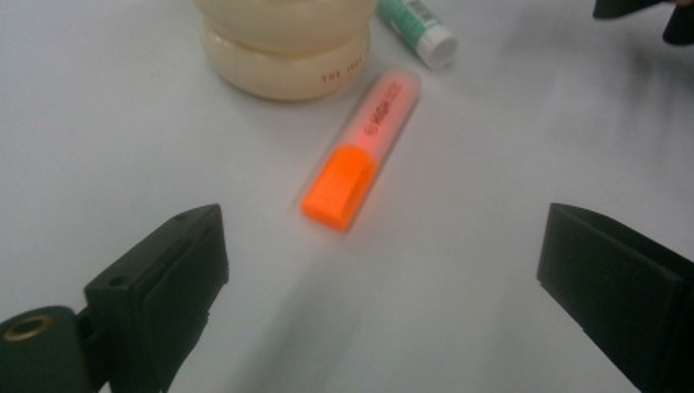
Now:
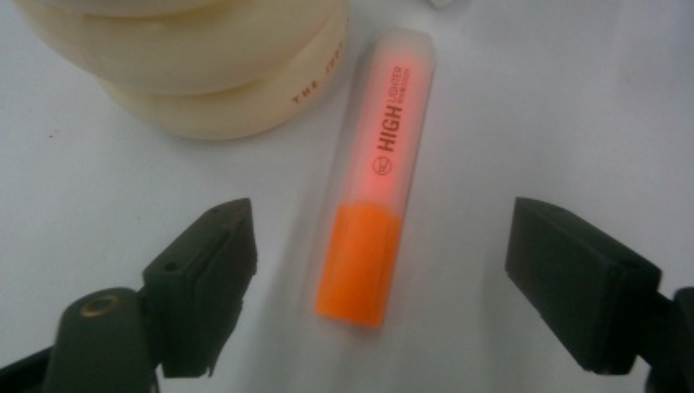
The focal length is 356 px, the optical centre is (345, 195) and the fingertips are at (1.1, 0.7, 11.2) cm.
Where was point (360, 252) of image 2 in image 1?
[342, 173]
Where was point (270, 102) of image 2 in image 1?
[304, 71]
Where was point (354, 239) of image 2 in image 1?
[340, 165]
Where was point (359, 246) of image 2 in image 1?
[342, 169]
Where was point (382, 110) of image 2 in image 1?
[378, 101]
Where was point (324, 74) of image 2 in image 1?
[346, 71]
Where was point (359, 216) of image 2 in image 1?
[348, 153]
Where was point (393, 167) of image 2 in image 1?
[378, 133]
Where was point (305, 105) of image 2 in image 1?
[327, 91]
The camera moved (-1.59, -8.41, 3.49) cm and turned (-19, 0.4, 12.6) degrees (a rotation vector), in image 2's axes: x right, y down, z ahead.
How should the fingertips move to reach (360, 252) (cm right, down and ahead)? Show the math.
In image 1: (342, 173)
Lens distortion: small
Without the rotation = (342, 173) rotated by (19, -0.4, -12.6) degrees = (320, 50)
Parallax in y = 50 - 252 = -202 px
Pixels from centre = 50 - 195 = -145 px
Depth = (focal length * move down - pixels from centre * move ahead) / parallax = (356 * (-8.41) - (-145) * 3.49) / (-202) = (-2993.96 - (-506.05)) / (-202) = -2487.91 / (-202) = 12.3 cm
Right of the camera = (x - centre x) * depth / focal length = (360 - 345) * 12.3 / 356 = 0.5 cm
Down from the camera = (y - centre y) * depth / focal length = (252 - 195) * 12.3 / 356 = 2.0 cm
From the fingertips = (right, down, depth) - fingertips = (0.5, 2.0, 12.3) - (1.1, 0.7, 11.2) = (-0.6, 1.3, 1.1) cm
Would closing now pinch that exact spot? maybe
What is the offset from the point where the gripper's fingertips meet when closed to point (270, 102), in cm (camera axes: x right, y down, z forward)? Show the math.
In image 1: (304, 71)
Lens distortion: small
Without the rotation = (304, 71) rotated by (19, -0.4, -12.6) degrees = (247, -68)
Parallax in y = -68 - 102 = -170 px
Pixels from centre = -68 - 195 = -263 px
Depth = (focal length * move down - pixels from centre * move ahead) / parallax = (356 * (-8.41) - (-263) * 3.49) / (-170) = (-2993.96 - (-917.87)) / (-170) = -2076.09 / (-170) = 12.2 cm
Right of the camera = (x - centre x) * depth / focal length = (270 - 345) * 12.2 / 356 = -2.6 cm
Down from the camera = (y - centre y) * depth / focal length = (102 - 195) * 12.2 / 356 = -3.2 cm
From the fingertips = (right, down, depth) - fingertips = (-2.6, -3.2, 12.2) - (1.1, 0.7, 11.2) = (-3.7, -3.9, 1.0) cm
Would closing now pinch that exact spot? no
